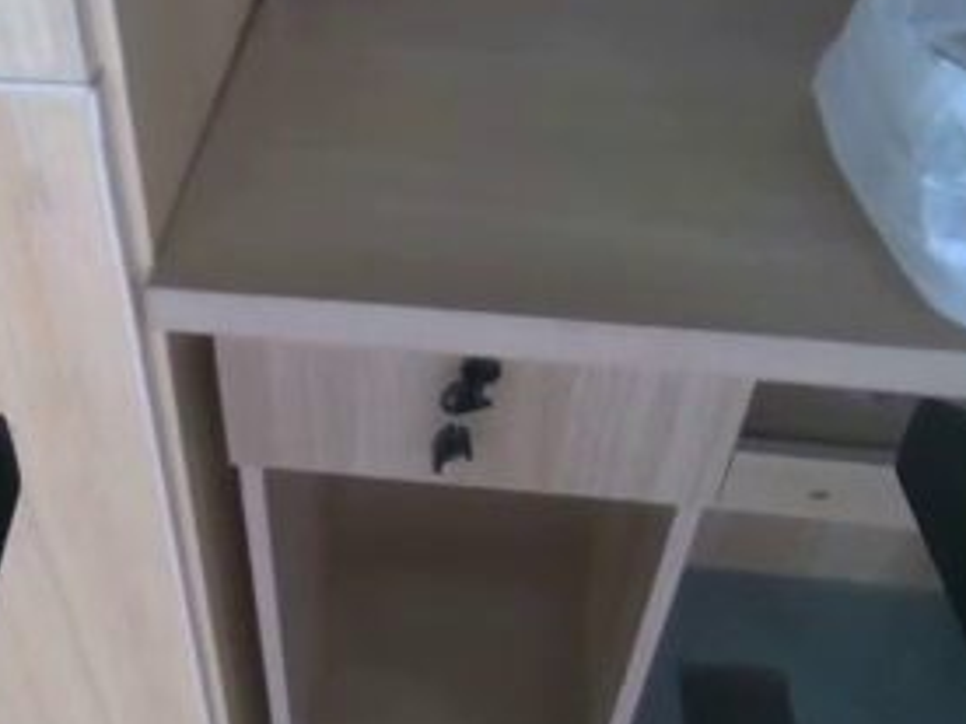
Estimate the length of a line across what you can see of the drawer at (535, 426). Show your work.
Physical size: about 28.5 cm
Opposite edges: (224, 403), (730, 441)
Size in the image = sqrt((730 - 224)^2 + (441 - 403)^2) = 507 px
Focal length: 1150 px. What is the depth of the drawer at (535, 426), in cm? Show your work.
Depth = focal length * physical size / size in the image = 1150 * 28.5 / 507 = 64.6 cm
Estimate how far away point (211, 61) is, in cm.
67.7
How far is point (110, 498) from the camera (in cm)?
70.7
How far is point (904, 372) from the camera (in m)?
0.56
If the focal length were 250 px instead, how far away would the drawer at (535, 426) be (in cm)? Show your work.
Depth = focal length * physical size / size in the image = 250 * 28.5 / 507 = 14.1 cm
